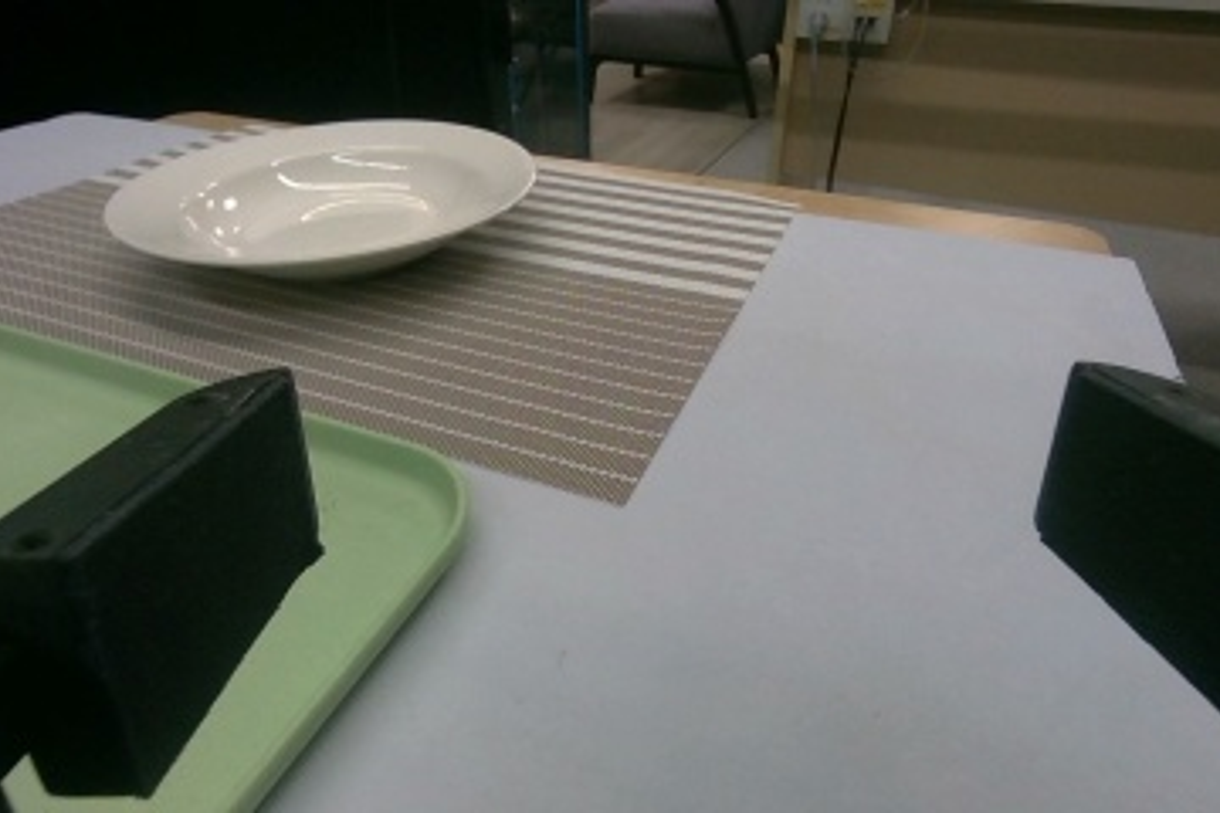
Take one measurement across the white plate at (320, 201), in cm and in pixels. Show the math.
True span: about 20.1 cm
Edge pixels: (106, 218), (531, 185)
Apparent span = sqrt((531 - 106)^2 + (218 - 185)^2) = 426 px
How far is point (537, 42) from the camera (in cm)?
179.0
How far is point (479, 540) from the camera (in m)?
0.23
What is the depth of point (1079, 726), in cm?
17.5
